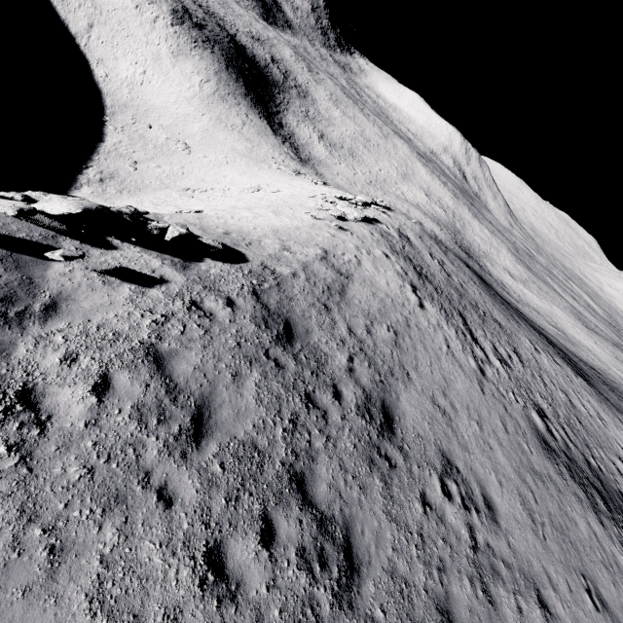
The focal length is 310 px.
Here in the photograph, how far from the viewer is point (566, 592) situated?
907cm

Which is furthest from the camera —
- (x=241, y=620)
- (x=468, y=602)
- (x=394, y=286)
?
(x=394, y=286)

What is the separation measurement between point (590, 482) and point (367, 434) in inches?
548

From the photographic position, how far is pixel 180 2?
66.0 m

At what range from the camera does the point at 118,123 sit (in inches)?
1973

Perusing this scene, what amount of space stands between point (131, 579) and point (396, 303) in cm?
1414

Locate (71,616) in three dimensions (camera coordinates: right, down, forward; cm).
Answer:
(-302, 384, 392)

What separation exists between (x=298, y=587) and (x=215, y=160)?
185ft

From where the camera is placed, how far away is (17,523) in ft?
13.7

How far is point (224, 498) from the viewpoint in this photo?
18.8ft

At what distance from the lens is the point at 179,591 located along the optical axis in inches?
181

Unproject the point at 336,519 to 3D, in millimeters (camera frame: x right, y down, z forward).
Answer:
(531, 4444, 6660)

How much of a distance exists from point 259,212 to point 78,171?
31347 mm

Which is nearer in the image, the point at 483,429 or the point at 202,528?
the point at 202,528

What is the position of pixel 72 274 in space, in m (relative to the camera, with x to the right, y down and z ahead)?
(-6.00, -0.92, 7.82)

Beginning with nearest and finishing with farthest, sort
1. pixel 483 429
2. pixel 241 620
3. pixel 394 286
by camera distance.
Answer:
pixel 241 620, pixel 483 429, pixel 394 286

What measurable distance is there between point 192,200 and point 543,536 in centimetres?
4024

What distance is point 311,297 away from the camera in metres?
12.0

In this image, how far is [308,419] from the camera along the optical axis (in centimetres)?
800

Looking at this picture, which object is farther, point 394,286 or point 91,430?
point 394,286

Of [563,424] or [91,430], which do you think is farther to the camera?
[563,424]

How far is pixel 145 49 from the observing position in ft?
187

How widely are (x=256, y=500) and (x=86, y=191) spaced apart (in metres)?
41.3
